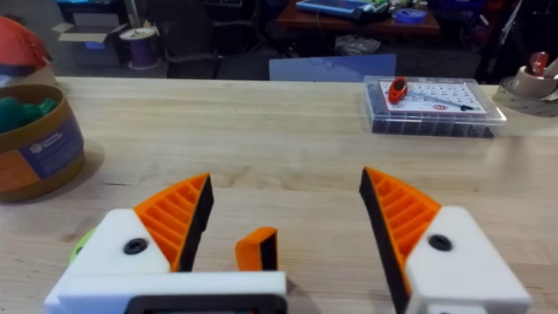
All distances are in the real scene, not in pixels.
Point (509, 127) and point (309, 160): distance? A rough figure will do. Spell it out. thirty-three centimetres
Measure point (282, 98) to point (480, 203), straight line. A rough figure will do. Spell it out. thirty-five centimetres
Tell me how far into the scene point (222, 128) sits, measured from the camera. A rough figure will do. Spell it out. fifty-one centimetres
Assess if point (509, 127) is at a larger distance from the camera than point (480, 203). yes
